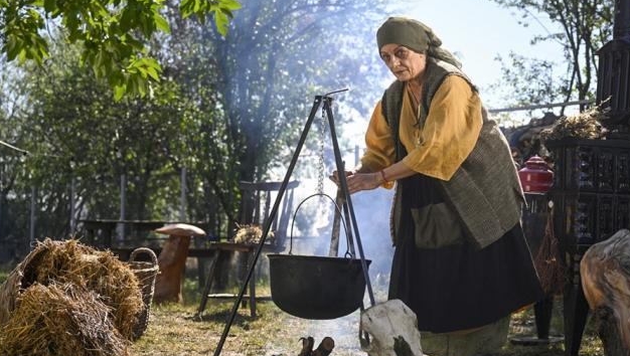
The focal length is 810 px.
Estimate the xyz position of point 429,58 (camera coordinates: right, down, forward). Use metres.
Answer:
(0.57, -0.59, 4.06)

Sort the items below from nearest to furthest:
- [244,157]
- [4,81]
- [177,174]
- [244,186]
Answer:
[244,186] < [244,157] < [177,174] < [4,81]

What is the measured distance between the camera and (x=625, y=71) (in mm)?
7452

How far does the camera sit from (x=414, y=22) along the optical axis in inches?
155

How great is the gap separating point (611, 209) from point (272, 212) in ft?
8.10

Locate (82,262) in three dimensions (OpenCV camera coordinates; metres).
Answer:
(-1.39, 0.51, 4.85)

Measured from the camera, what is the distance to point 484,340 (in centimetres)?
415

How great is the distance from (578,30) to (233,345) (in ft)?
39.2

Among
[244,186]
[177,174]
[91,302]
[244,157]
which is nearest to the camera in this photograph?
[91,302]

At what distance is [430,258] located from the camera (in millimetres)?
4114

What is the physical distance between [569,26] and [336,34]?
4481 millimetres

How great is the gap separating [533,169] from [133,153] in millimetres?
11381

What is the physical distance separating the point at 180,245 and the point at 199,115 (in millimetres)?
7092

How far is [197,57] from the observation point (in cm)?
1564

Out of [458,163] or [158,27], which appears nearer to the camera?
[458,163]

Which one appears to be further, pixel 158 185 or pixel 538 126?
pixel 158 185

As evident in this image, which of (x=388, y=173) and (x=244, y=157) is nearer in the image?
(x=388, y=173)

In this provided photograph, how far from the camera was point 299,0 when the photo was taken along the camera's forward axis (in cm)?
1495

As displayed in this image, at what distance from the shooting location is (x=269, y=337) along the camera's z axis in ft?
19.4

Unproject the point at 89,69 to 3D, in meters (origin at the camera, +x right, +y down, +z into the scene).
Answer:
(-4.44, -2.12, 16.06)

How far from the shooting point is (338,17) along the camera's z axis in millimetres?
15458

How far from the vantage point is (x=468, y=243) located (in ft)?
13.3

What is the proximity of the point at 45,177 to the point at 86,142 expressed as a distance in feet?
5.23
